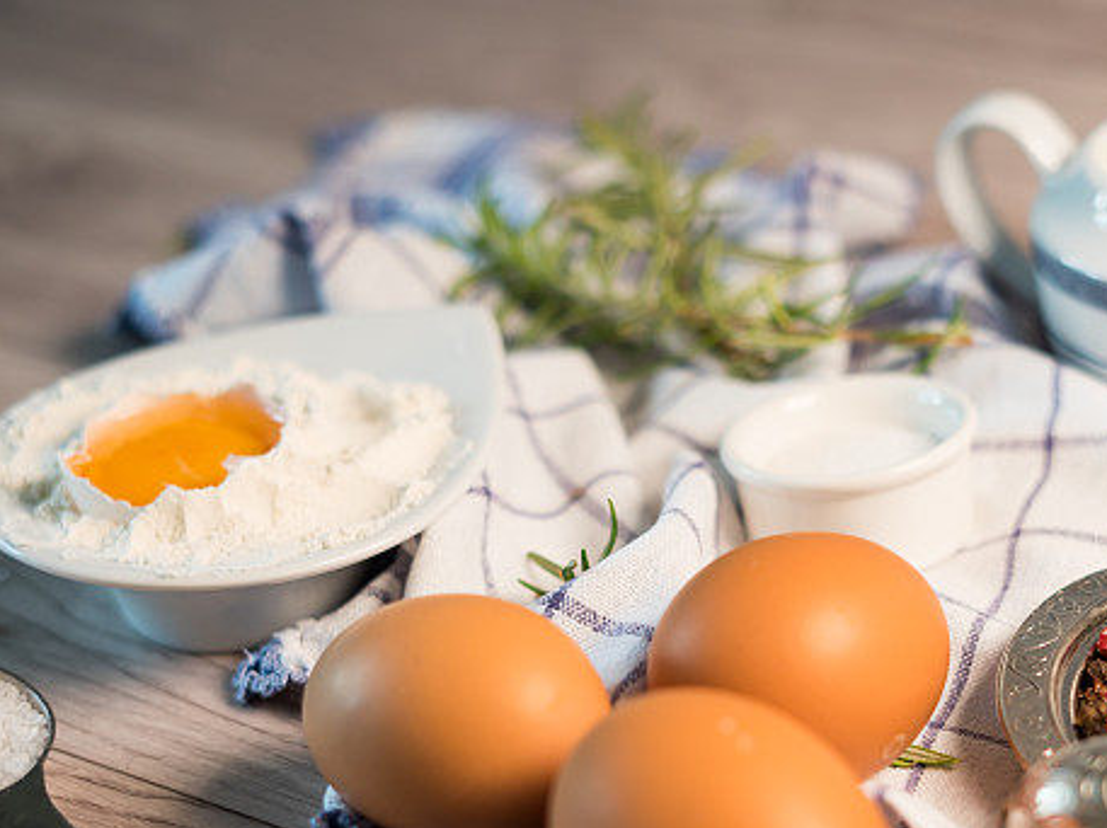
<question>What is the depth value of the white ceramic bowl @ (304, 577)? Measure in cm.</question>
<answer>Looks like 55.3 cm.</answer>
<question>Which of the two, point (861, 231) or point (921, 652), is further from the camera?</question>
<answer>Point (861, 231) lies farther out.</answer>
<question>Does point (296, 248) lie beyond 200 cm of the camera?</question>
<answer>No.</answer>
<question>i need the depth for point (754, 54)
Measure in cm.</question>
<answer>Its depth is about 84.2 cm.</answer>
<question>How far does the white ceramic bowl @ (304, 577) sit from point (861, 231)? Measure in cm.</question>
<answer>Close to 22.4 cm.</answer>
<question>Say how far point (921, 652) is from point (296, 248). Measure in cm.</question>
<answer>That's roughly 26.8 cm.</answer>
